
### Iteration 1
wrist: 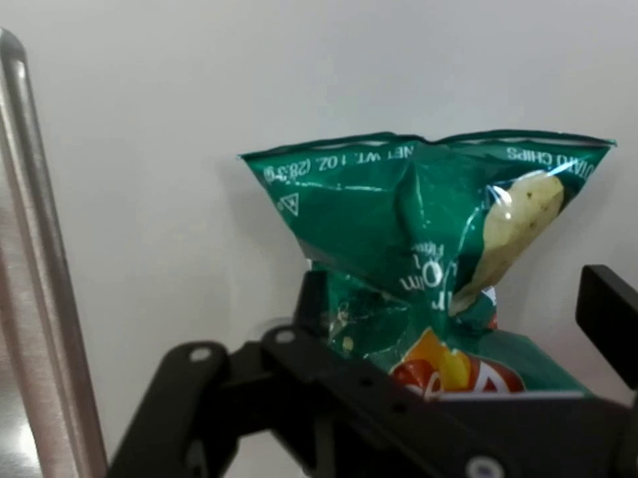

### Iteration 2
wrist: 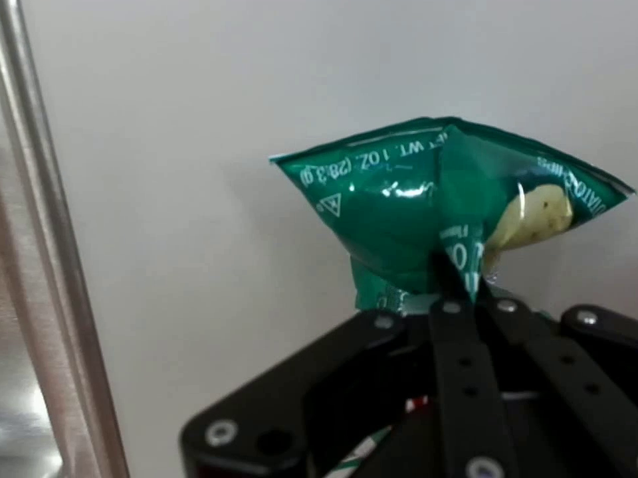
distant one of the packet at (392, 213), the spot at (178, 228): The spot at (178, 228).
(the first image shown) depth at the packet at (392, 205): 0.158 metres.
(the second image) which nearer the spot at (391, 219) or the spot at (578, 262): The spot at (391, 219).

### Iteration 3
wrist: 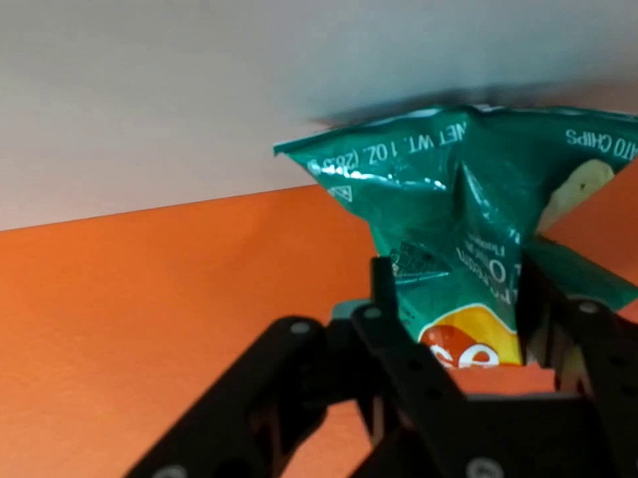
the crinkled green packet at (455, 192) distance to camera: 0.157 metres.
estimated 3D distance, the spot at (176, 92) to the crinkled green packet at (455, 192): 0.094 metres.
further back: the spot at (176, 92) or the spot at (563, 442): The spot at (176, 92).
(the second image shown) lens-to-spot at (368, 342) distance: 0.112 metres.
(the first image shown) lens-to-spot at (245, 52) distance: 0.186 metres.
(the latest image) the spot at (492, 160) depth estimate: 0.146 metres.
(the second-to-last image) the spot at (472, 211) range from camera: 0.137 metres.
